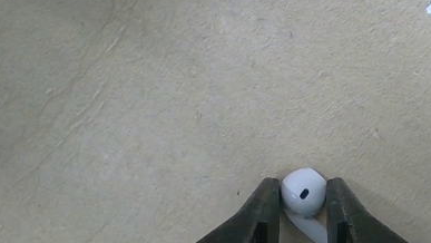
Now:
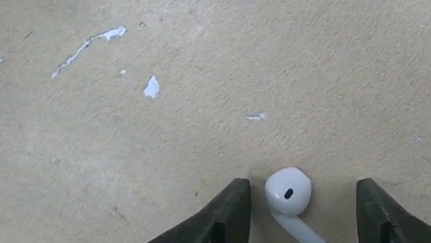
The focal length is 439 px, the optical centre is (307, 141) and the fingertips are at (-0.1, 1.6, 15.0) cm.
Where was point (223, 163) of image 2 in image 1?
out of view
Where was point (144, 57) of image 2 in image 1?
out of view
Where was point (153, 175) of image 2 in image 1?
[422, 97]
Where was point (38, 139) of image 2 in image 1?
[307, 51]
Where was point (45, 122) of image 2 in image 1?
[317, 32]
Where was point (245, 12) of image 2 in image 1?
out of view
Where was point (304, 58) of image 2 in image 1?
out of view
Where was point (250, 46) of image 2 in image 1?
out of view
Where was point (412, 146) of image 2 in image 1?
out of view
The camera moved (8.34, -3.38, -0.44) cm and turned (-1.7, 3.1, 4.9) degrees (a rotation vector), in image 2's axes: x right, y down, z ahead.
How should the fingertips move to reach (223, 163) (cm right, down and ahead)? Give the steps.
In image 1: out of view, so can't triangulate
Depth by eye ≈ 15.3 cm
Right of the camera = (x − centre x) × depth / focal length = (223 − 307) × 15.3 / 439 = -2.9 cm
Down from the camera = (y − centre y) × depth / focal length = (163 − 141) × 15.3 / 439 = 0.8 cm
Offset = (right, down, depth) − fingertips = (-2.9, 0.8, 15.3) − (-0.1, 1.6, 15.0) = (-2.8, -0.8, 0.3) cm
If I closed now, would that point be between the fingertips? maybe
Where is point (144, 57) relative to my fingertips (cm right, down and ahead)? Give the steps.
In image 1: out of view, so can't triangulate
Depth by eye ≈ 14.7 cm
Right of the camera = (x − centre x) × depth / focal length = (144 − 307) × 14.7 / 439 = -5.5 cm
Down from the camera = (y − centre y) × depth / focal length = (57 − 141) × 14.7 / 439 = -2.8 cm
Offset = (right, down, depth) − fingertips = (-5.5, -2.8, 14.7) − (-0.1, 1.6, 15.0) = (-5.4, -4.4, -0.3) cm
If I closed now, would that point be between the fingertips? no
